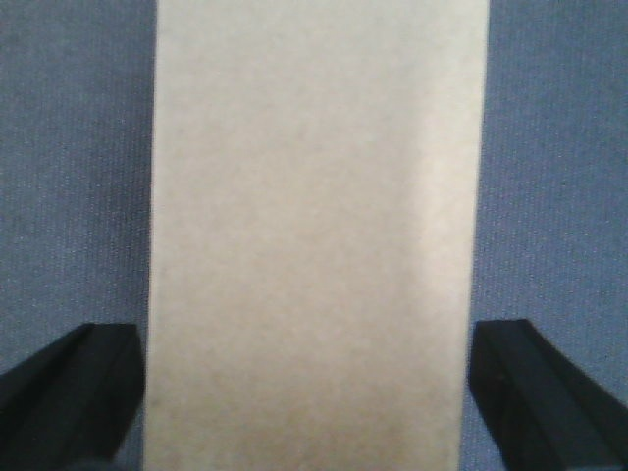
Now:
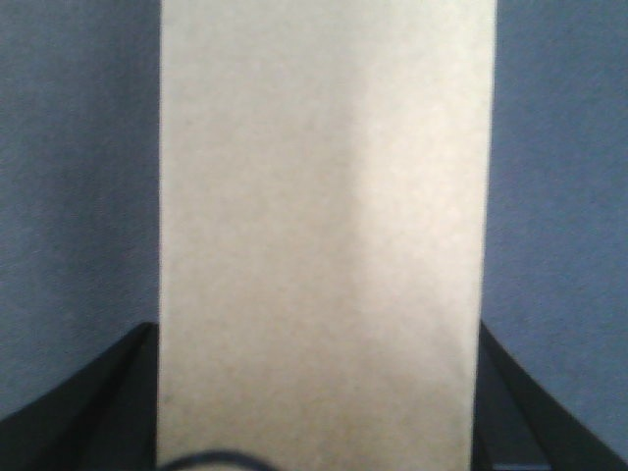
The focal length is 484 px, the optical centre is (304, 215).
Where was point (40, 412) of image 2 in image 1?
on the gripper
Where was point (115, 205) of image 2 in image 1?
hidden
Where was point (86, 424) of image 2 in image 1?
on the gripper
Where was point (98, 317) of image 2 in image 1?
hidden
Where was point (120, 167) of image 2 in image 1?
hidden
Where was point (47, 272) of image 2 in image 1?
[86, 298]
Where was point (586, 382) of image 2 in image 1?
out of view
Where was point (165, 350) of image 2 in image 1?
moved
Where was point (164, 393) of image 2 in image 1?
moved
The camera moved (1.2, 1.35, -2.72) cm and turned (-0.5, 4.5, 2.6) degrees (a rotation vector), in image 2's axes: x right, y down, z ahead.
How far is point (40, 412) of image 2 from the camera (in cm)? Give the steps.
Match in image 1: it moves with the camera, so can't triangulate
Depth: about 7.2 cm
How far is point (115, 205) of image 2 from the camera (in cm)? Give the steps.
Match in image 1: hidden, so can't triangulate
Depth: about 25.5 cm
